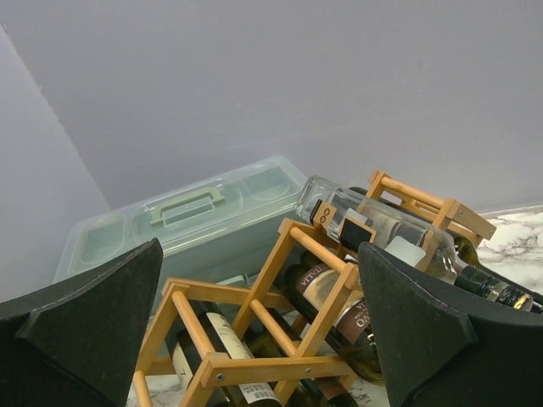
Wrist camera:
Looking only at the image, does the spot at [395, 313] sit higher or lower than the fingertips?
lower
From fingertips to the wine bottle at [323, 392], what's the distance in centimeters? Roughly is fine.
approx 27 centimetres
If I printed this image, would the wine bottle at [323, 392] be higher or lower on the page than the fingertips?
lower
